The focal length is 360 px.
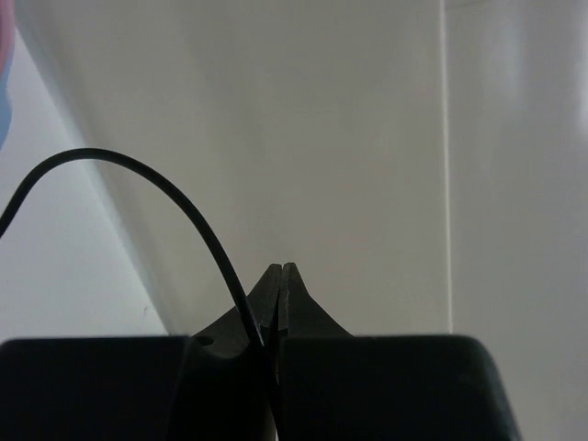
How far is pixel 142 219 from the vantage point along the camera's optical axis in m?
0.662

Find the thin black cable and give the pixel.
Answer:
(165,179)

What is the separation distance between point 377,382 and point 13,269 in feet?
1.827

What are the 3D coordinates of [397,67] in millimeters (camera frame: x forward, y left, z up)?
(461, -130, 199)

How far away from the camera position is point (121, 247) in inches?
25.11

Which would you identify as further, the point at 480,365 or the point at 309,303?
the point at 309,303

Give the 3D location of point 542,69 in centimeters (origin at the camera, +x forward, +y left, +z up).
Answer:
(43.5, -29.9, 18.7)

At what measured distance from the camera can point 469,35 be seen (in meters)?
0.432

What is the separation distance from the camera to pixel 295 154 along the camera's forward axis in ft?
1.785

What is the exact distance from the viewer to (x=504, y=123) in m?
0.472

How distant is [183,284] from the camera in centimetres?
72.3

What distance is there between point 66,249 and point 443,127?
562 millimetres

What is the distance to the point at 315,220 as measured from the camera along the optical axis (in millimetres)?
593

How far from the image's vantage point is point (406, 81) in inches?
18.37

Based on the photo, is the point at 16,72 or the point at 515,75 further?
the point at 16,72

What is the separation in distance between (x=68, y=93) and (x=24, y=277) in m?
0.287

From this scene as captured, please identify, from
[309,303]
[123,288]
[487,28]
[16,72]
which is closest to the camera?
[309,303]

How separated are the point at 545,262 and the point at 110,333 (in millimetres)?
703
